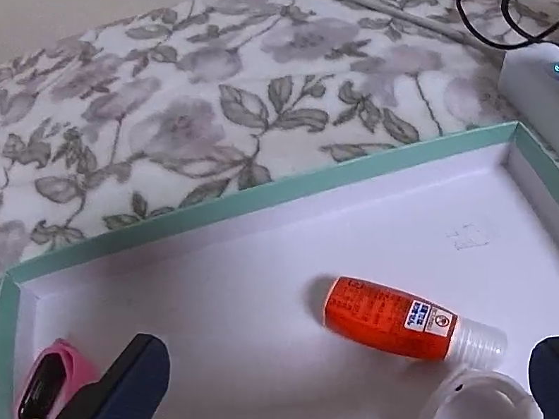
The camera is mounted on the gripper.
How wide does the hand have to open to take the orange bottle located at (390, 319) in millimeters? -> About 23 mm.
What's the z-distance of the orange bottle located at (390, 319) from the camera in millimeters? -> About 166 mm.
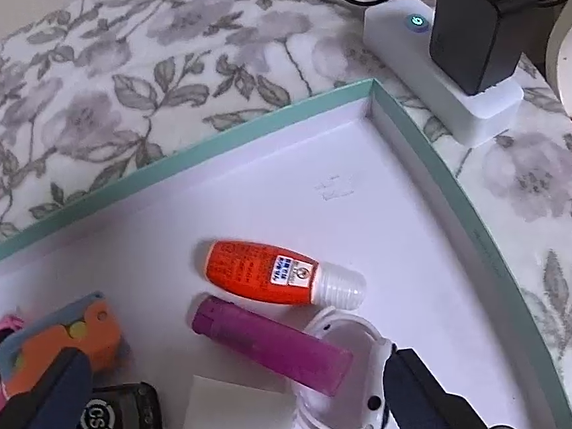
How wide does the hand have to open to take the orange glue bottle located at (261, 272) in millimeters? -> About 25 mm.
What's the z-distance of the orange glue bottle located at (261, 272) from the camera in millimeters? -> About 188 mm.
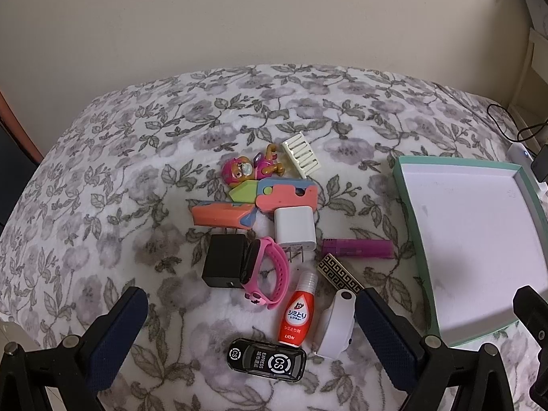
What's the z-distance of the red-and-white bottle located at (298, 315) from the camera in millimeters? -> About 209 mm.
